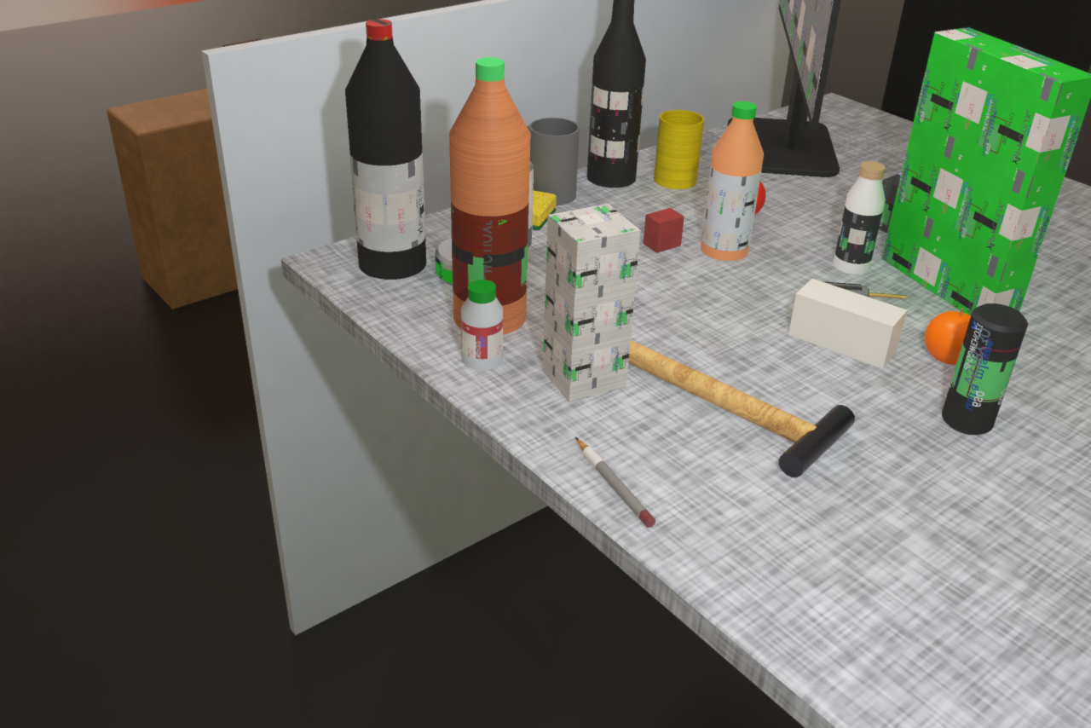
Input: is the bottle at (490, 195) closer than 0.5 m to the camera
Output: no
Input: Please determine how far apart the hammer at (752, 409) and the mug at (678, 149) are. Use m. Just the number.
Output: 0.59
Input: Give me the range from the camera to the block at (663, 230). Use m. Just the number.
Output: 1.40
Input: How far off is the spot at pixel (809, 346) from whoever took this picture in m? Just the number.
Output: 1.23
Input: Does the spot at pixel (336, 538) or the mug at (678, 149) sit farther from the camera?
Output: spot at pixel (336, 538)
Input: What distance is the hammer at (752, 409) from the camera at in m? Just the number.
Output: 1.09
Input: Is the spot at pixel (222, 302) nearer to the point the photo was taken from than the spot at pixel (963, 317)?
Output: no
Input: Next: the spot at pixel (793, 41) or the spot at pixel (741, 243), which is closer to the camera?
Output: spot at pixel (741, 243)
